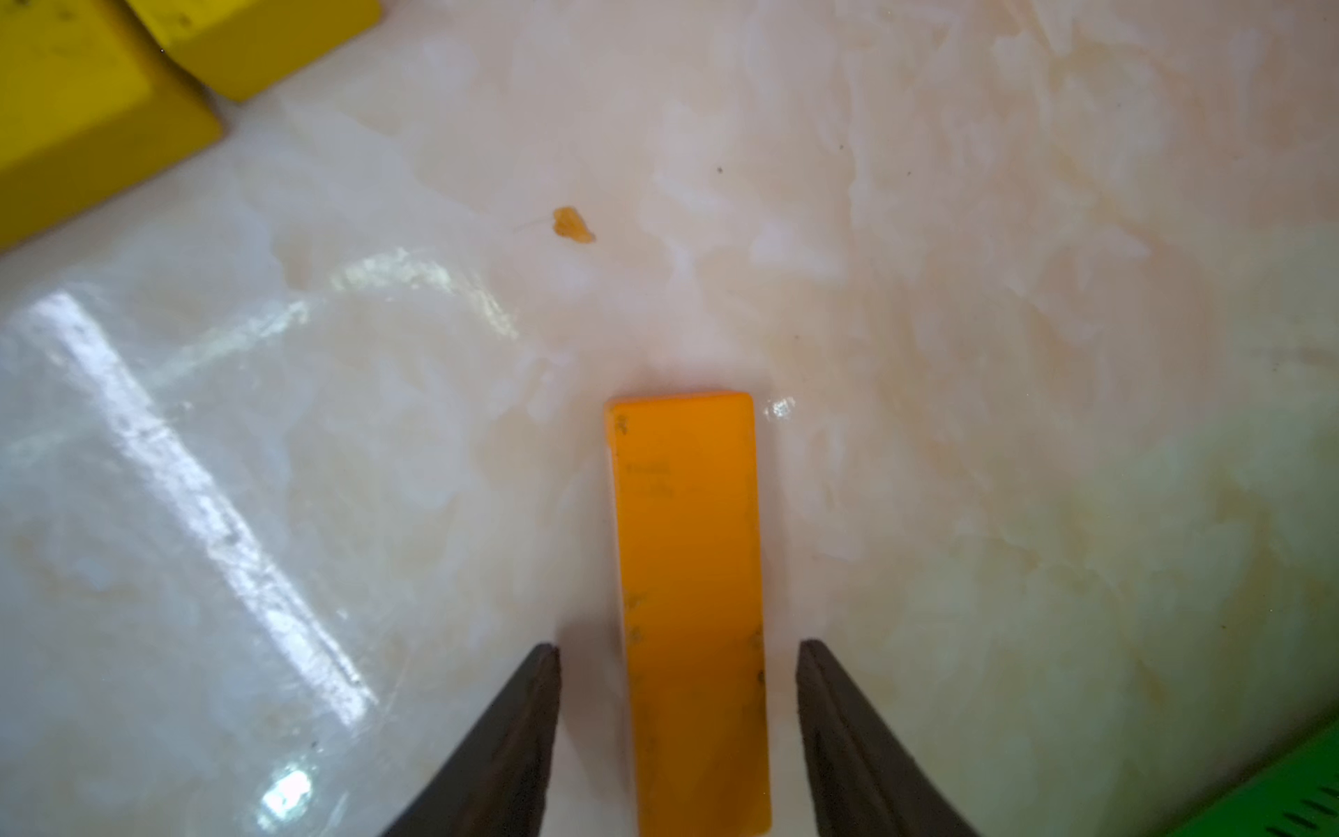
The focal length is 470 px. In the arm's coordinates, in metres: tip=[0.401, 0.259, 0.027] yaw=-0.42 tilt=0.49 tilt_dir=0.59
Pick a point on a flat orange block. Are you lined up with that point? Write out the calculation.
Flat orange block: pixel (690, 579)
Where the gripper would land: (671, 677)
Gap right in the image ≈ 0.003 m
Gap up in the image ≈ 0.020 m
Image right, in the arm's axes = (cos(yaw), sin(yaw)) = (cos(-0.42), sin(-0.42)) = (0.913, -0.408)
Image up, in the arm's axes = (-sin(yaw), cos(yaw)) = (0.408, 0.913)
Move = gap right * image right + gap up * image up = 0.003 * (0.913, -0.408) + 0.020 * (0.408, 0.913) = (0.011, 0.017) m
New position = tip + move = (0.401, 0.259) + (0.011, 0.017) = (0.412, 0.276) m
Distance to move = sqrt(0.011^2 + 0.017^2) = 0.02025 m
Lined up (within 0.02 m)? 0.02025 >= 0.02, so no
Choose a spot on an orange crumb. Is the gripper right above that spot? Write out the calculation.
Orange crumb: pixel (573, 225)
Where the gripper would land: (671, 677)
Gap right in the image ≈ -0.019 m
Gap up in the image ≈ 0.086 m
Image right, in the arm's axes = (cos(yaw), sin(yaw)) = (cos(-0.42), sin(-0.42)) = (0.913, -0.408)
Image up, in the arm's axes = (-sin(yaw), cos(yaw)) = (0.408, 0.913)
Move = gap right * image right + gap up * image up = -0.019 * (0.913, -0.408) + 0.086 * (0.408, 0.913) = (0.018, 0.086) m
New position = tip + move = (0.401, 0.259) + (0.018, 0.086) = (0.419, 0.345) m
Distance to move = sqrt(0.018^2 + 0.086^2) = 0.088 m
Lined up (within 0.02 m)? 0.088 >= 0.02, so no
